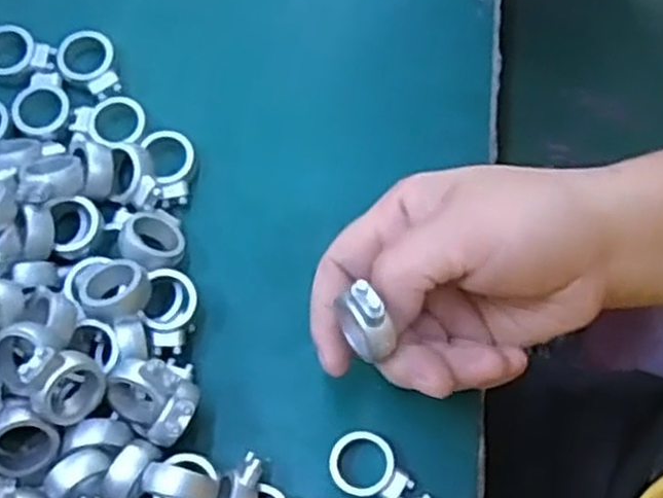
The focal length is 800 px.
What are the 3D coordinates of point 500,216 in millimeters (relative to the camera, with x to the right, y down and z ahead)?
(57, -10, 273)

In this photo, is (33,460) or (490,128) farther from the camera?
(490,128)

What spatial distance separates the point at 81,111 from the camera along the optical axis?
1.217ft

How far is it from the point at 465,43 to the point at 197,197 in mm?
147

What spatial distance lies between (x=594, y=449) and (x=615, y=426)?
1.7 centimetres

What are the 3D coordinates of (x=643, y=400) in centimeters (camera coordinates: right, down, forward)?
(17.9, 8.8, 45.0)

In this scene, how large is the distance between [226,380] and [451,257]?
0.12 metres

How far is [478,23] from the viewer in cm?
39.4

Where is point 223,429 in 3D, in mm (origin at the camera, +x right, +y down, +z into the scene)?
(-45, 75, 324)

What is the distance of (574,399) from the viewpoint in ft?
1.50

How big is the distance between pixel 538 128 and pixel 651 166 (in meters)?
0.86

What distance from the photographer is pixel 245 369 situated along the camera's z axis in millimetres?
336

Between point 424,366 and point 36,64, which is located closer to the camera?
point 424,366

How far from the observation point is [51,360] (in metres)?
0.28

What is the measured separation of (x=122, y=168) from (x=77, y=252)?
4.4cm

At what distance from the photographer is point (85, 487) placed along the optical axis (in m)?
0.28

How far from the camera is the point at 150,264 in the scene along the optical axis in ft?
1.07

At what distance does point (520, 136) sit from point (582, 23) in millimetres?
227

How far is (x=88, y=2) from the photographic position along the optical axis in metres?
0.39

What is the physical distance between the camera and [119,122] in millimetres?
377
